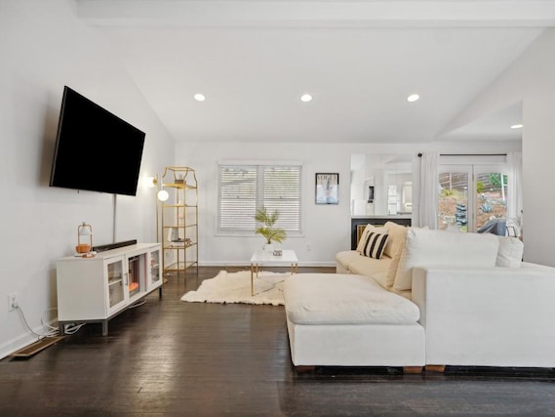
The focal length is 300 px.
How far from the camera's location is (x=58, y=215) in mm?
2764

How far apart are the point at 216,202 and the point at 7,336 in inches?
145

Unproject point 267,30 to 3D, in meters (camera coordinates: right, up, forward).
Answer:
(-0.10, 1.93, 3.24)

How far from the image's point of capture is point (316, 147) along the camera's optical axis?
5.69 meters

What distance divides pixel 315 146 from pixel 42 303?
15.1 feet

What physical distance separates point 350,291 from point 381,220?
12.4ft

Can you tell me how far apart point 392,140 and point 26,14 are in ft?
17.2

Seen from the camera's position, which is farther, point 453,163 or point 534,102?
point 453,163

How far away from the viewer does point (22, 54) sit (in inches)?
93.5

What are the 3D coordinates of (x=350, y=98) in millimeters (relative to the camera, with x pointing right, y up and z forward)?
(1074, 1615, 4339)

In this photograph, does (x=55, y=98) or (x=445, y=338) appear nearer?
(x=445, y=338)

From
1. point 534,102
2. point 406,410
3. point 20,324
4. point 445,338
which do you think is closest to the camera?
point 406,410

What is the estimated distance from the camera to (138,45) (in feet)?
11.4

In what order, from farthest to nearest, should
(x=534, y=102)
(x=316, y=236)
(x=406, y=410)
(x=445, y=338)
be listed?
(x=316, y=236) → (x=534, y=102) → (x=445, y=338) → (x=406, y=410)

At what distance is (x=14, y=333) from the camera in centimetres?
232

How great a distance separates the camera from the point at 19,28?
235 centimetres

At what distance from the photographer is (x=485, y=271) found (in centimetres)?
197

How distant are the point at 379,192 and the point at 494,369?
157 inches

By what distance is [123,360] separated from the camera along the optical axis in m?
2.15

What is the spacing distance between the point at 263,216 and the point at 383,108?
101 inches

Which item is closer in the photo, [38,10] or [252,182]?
[38,10]

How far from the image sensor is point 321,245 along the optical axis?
5687mm

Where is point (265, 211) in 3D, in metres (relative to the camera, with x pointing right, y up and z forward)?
(-0.21, -0.05, 5.54)
